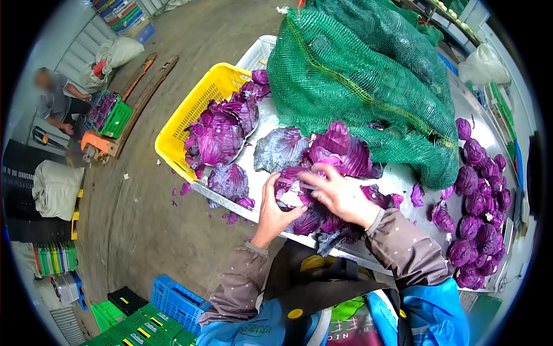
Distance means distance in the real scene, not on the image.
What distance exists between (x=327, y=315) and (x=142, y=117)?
79.19 inches

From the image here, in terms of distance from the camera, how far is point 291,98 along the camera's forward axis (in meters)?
0.395

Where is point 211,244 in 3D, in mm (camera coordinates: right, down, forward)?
(-466, 526, 1251)

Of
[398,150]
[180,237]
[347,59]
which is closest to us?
[347,59]

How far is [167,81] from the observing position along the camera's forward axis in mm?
1430

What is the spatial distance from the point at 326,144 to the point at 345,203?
0.195 metres

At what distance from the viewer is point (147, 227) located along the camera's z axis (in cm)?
130.1

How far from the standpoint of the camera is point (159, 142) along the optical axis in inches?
29.96

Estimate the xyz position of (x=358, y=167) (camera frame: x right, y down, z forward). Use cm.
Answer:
(22.4, -2.5, 41.3)

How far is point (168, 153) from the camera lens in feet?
2.754

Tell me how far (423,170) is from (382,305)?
1.344 ft

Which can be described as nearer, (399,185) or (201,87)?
(399,185)

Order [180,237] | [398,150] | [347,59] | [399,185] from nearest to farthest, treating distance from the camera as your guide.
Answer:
[347,59] → [398,150] → [399,185] → [180,237]

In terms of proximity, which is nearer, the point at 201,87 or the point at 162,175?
the point at 201,87

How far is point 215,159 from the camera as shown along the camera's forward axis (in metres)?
0.488

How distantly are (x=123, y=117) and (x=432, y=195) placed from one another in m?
2.287

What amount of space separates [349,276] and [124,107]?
203.5cm

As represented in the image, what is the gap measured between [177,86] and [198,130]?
4.753 feet

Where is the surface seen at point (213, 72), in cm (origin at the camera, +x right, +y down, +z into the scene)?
(-30.2, -54.5, 76.8)

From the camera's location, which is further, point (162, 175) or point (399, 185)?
point (162, 175)

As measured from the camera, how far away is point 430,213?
407mm

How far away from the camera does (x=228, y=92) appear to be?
1001 millimetres

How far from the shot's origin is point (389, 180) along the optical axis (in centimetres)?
43.4
